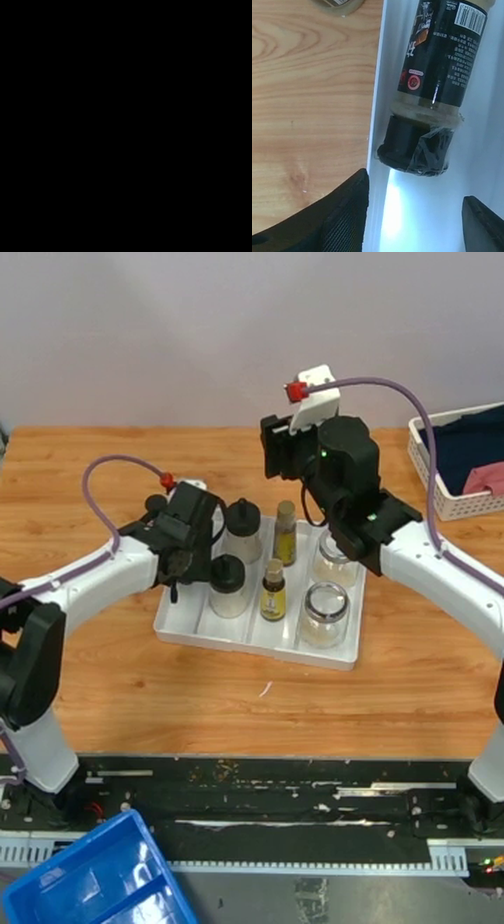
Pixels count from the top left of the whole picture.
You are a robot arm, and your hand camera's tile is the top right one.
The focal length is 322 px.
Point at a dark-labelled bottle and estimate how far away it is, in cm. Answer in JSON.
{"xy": [433, 61], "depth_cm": 16.0}
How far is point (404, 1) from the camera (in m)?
0.19
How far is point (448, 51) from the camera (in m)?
0.16
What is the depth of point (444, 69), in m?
0.16
